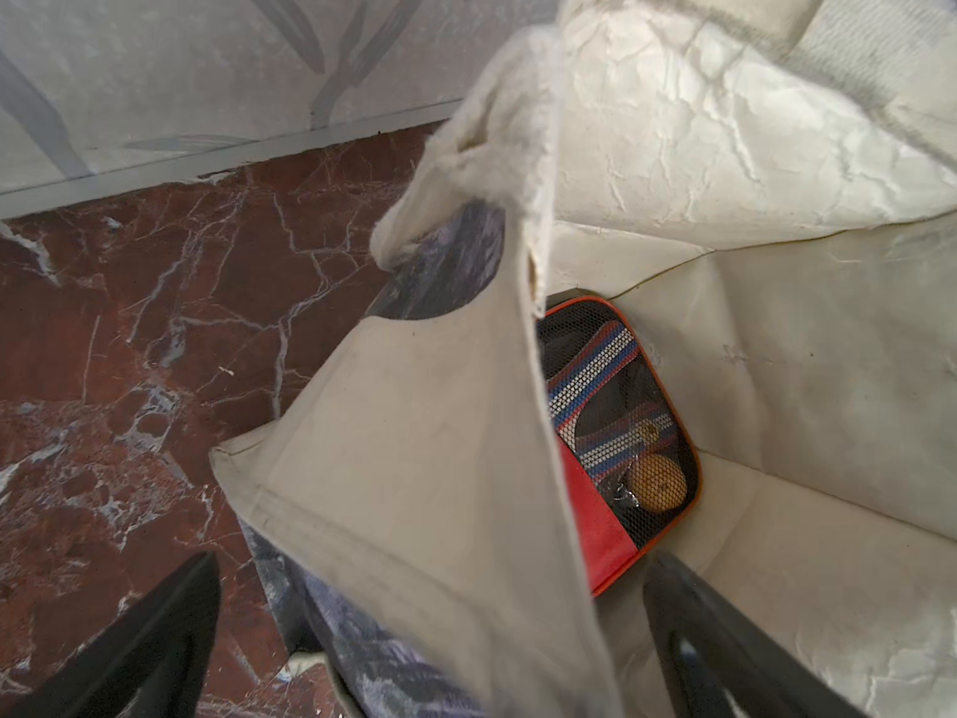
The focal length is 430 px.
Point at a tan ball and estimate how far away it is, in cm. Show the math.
Position in the image: (657, 480)
Endpoints: (637, 497), (680, 468)
Apparent span = √((680 − 637)² + (497 − 468)²) = 52 px
Physical span ≈ 3.9 cm
Distance = focal length × physical span ÷ apparent span = 430 × 3.9 ÷ 52 = 32.2 cm
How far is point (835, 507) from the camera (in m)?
0.23
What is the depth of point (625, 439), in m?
0.32
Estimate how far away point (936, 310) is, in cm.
17.8
